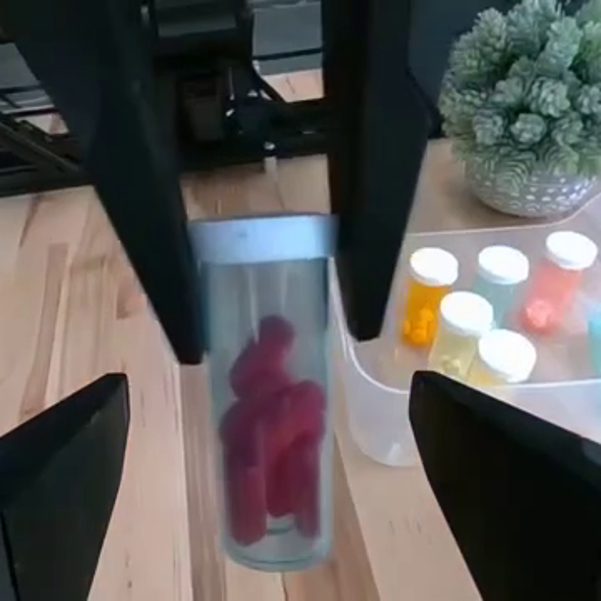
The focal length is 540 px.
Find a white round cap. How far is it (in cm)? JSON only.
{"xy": [501, 259], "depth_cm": 30.4}
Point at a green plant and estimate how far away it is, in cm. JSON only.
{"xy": [553, 82], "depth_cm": 33.8}
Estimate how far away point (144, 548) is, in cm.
27.2
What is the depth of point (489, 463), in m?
0.078
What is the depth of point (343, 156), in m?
0.088
